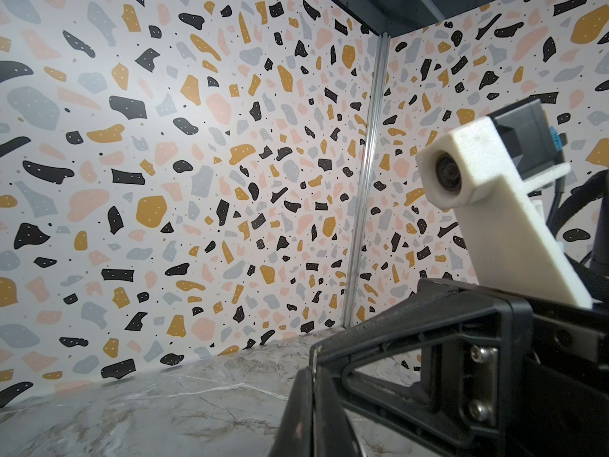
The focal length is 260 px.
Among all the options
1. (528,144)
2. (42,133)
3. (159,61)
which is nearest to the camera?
(528,144)

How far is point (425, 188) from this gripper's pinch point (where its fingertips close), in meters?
0.10

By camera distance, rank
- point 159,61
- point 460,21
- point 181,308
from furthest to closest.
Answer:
point 460,21, point 181,308, point 159,61

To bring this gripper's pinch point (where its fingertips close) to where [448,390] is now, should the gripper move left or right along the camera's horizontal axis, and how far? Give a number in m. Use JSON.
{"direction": "right", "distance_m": 0.058}

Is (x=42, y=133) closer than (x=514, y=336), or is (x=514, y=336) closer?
(x=514, y=336)

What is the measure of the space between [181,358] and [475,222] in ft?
2.29

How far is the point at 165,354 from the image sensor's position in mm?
603

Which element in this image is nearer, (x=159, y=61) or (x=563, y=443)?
(x=563, y=443)

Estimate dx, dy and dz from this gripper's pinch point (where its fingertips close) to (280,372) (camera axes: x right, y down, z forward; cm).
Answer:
(-6.1, 26.8, 50.8)

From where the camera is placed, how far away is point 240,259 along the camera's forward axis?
688 mm

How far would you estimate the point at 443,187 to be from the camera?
0.12m

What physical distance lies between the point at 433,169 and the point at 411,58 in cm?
88.6

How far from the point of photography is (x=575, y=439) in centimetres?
7.4

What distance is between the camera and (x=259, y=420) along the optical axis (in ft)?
1.50

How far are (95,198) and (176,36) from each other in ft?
1.15

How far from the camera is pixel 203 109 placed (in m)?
0.60

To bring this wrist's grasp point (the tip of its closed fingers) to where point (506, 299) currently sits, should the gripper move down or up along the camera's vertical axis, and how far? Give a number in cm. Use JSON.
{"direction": "up", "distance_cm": 2.9}

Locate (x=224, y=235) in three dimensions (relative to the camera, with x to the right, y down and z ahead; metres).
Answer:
(-0.201, 0.018, 0.657)

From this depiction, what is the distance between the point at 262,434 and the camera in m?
0.43

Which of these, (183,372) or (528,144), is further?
(183,372)

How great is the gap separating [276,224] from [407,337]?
651 mm

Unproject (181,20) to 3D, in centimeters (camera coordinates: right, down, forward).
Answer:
(-25.3, -40.2, 56.4)

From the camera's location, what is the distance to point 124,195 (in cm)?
53.2

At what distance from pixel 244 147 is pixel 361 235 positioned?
48.7 centimetres

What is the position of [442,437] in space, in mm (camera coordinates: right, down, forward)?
(55, 78, 95)

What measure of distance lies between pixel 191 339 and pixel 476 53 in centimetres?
101.5

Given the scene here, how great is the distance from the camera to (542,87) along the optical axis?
0.57m
